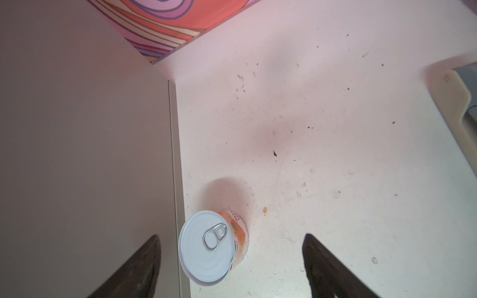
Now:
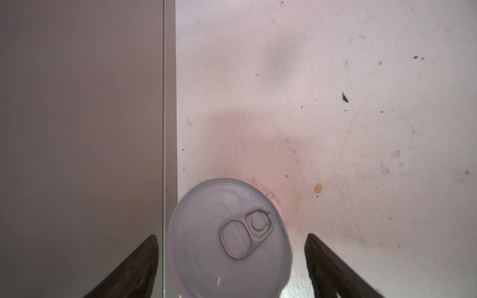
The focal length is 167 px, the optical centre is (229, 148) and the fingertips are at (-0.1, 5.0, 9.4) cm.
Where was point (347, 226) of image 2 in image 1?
[282, 231]
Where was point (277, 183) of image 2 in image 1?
[242, 209]
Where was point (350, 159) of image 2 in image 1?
[280, 190]
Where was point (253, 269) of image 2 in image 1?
[218, 253]
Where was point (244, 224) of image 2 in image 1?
[214, 232]
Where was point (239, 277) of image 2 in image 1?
[213, 258]
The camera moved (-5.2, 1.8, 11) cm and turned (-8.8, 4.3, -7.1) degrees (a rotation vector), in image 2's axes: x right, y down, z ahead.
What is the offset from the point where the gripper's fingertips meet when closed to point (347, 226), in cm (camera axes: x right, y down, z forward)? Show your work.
Match in image 1: (282, 231)
Lens distortion: small
With the camera's turn undone = (282, 231) rotated by (8.8, -4.3, 7.1) degrees = (257, 205)
Parallax in x = 257 - 347 = -90 px
Pixels from centre = 257 - 229 = 28 px
Depth = (focal length * move right - pixels from centre * move ahead) / parallax = (167 * (-5.2) - 28 * 11) / (-90) = (-868.4 - 308) / (-90) = -1176.4 / (-90) = 13.1 cm
Right of the camera: about 9.4 cm
Down from the camera: about 5.7 cm
From the fingertips = (right, down, depth) - fingertips = (9.4, 5.7, 13.1) - (-0.1, 5.0, 9.4) = (9.5, 0.7, 3.7) cm
Would closing now pinch that exact spot? no
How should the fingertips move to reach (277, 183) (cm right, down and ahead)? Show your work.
Match in image 1: (242, 209)
Lens distortion: small
With the camera's turn undone = (242, 209) rotated by (8.8, -4.3, 7.1) degrees = (223, 182)
Parallax in x = 223 - 277 = -54 px
Pixels from centre = 223 - 229 = -6 px
Depth = (focal length * move right - pixels from centre * move ahead) / parallax = (167 * (-5.2) - (-6) * 11) / (-54) = (-868.4 - (-66)) / (-54) = -802.4 / (-54) = 14.9 cm
Right of the camera: about 4.3 cm
Down from the camera: about 2.9 cm
From the fingertips = (right, down, depth) - fingertips = (4.3, 2.9, 14.9) - (-0.1, 5.0, 9.4) = (4.4, -2.1, 5.5) cm
Would closing now pinch that exact spot? no
